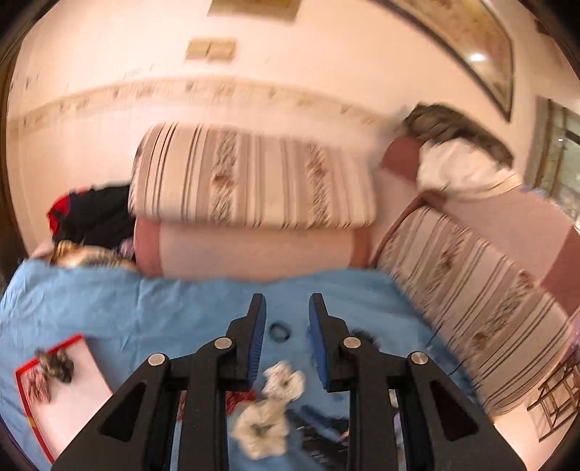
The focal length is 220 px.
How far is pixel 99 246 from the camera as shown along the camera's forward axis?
0.521 metres

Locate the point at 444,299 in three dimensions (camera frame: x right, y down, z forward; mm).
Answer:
(467, 171, 534)

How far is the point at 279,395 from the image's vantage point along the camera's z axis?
0.359 metres

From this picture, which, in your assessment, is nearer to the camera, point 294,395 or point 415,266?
point 294,395

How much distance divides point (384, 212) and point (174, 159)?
74.7 centimetres

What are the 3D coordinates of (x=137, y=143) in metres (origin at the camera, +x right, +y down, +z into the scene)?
(-0.554, -0.363, 0.620)

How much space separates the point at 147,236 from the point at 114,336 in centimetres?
30.9

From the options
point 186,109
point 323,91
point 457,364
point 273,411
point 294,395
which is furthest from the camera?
point 323,91

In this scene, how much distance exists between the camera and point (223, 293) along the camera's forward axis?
595 mm

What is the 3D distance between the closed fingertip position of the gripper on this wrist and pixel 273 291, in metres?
0.529

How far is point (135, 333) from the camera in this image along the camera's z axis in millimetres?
394

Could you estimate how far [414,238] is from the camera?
68.2cm

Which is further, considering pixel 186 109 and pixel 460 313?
pixel 186 109

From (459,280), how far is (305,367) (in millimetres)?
489

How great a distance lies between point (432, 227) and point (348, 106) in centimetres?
56.7

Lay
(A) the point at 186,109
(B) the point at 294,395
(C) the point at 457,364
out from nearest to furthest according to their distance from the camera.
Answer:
(B) the point at 294,395 < (C) the point at 457,364 < (A) the point at 186,109

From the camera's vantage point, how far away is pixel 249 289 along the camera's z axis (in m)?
0.633

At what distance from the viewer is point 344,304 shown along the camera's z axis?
630mm

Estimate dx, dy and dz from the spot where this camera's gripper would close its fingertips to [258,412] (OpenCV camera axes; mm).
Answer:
(-53, 262, 172)

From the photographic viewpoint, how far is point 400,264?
715mm

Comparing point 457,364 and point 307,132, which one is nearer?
point 457,364

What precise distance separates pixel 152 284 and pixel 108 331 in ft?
0.662

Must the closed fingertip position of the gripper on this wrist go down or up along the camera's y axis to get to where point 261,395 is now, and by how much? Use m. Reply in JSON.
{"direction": "down", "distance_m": 0.271}

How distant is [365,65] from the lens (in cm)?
65.5

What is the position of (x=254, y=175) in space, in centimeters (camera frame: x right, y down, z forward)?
(-9.4, -18.5, 59.1)

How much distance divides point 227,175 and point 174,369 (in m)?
0.563

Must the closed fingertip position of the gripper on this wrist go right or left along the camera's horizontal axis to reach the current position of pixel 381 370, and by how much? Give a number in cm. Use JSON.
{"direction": "right", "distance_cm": 3.1}
